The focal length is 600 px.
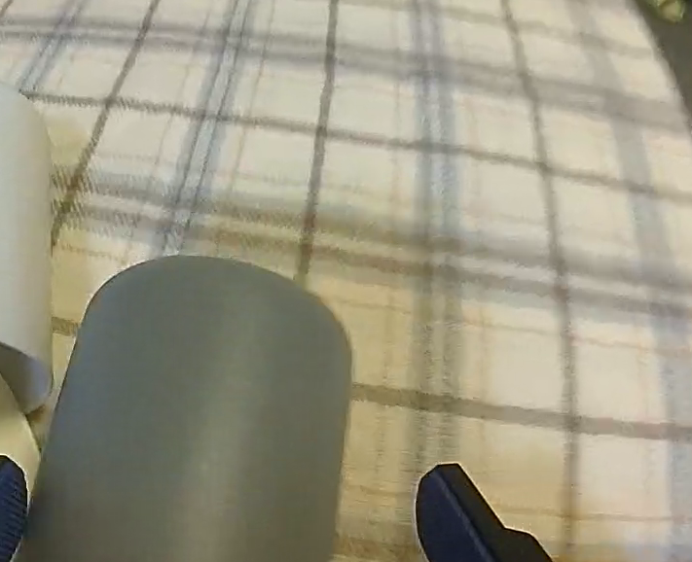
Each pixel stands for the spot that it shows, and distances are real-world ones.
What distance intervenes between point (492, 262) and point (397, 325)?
44 mm

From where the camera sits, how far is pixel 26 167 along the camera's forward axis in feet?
0.52

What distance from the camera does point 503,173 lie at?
0.23m

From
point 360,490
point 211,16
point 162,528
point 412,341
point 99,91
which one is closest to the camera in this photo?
point 162,528

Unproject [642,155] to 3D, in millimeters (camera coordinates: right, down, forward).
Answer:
(136, -56, 244)

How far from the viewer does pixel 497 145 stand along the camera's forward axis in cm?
23.6

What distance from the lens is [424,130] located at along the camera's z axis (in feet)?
0.78

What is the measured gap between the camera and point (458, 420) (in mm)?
177

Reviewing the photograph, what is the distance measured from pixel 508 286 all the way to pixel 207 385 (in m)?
0.13

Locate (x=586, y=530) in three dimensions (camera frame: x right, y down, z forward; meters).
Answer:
(0.077, 0.073, 0.162)

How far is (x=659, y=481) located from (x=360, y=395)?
106mm

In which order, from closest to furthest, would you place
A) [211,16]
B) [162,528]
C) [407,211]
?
[162,528], [407,211], [211,16]

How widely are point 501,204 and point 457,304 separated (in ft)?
0.16

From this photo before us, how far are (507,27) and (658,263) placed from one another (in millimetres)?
141

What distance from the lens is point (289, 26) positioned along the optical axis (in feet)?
0.87

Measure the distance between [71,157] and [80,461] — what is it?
0.510ft

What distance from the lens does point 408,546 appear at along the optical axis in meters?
0.16

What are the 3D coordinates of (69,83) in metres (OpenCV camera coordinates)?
(-0.121, -0.092, 0.240)

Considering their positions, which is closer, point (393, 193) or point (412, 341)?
point (412, 341)

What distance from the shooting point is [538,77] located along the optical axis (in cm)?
26.2

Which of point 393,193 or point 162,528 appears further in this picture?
point 393,193

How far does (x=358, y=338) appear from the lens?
188mm

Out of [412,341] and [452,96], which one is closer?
[412,341]
